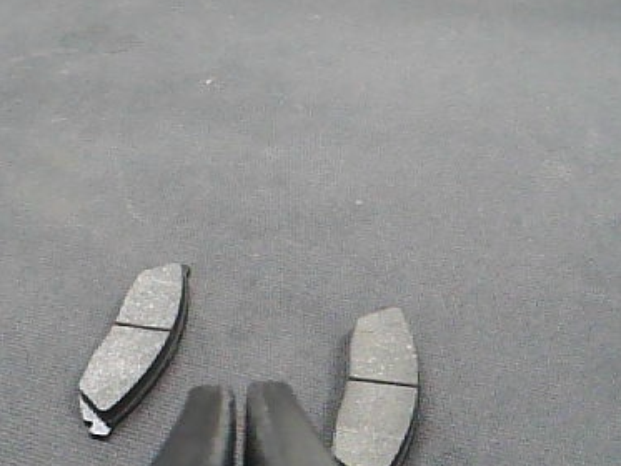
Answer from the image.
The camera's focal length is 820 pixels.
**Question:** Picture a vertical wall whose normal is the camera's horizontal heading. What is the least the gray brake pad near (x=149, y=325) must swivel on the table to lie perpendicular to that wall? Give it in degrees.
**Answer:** 16

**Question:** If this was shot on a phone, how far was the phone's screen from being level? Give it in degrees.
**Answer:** 47

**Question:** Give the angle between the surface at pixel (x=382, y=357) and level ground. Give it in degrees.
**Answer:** 2

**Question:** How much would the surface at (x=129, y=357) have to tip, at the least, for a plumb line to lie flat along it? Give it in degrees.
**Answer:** 86

